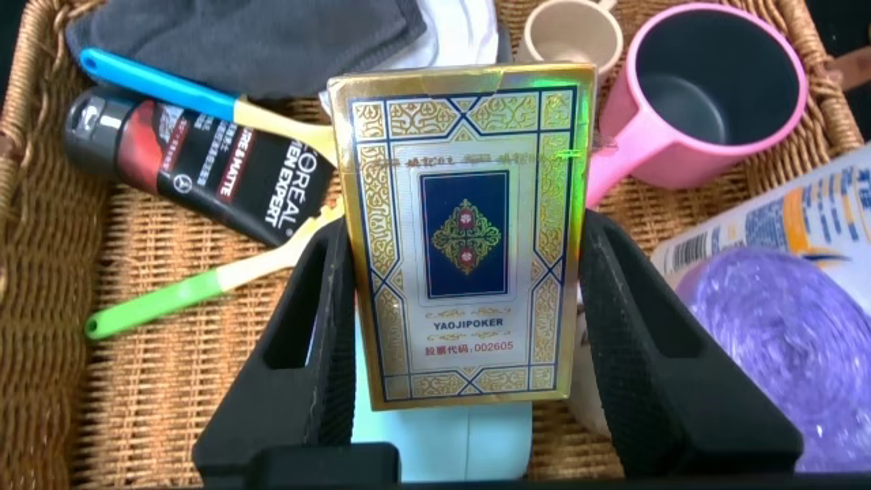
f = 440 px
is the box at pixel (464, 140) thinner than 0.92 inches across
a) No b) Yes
a
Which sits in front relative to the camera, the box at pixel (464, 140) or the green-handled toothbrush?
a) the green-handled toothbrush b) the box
b
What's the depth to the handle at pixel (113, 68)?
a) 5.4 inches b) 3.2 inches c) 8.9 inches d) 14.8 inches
c
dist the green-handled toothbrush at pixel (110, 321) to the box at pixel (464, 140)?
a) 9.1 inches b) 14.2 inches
a
